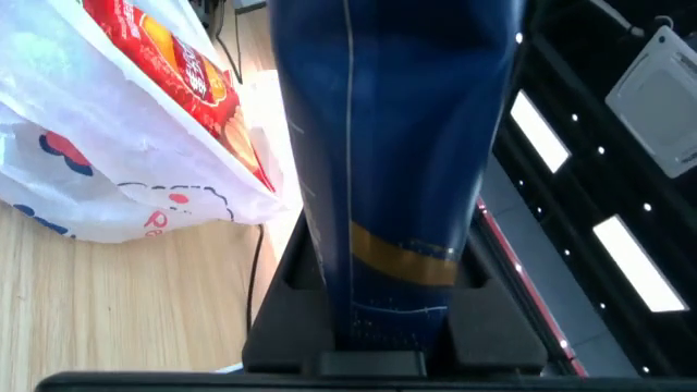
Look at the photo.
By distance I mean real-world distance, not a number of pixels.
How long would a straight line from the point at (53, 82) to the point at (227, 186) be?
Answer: 9.7 centimetres.
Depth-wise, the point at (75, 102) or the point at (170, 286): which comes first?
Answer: The point at (75, 102).
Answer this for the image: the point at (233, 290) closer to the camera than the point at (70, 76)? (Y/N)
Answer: N.
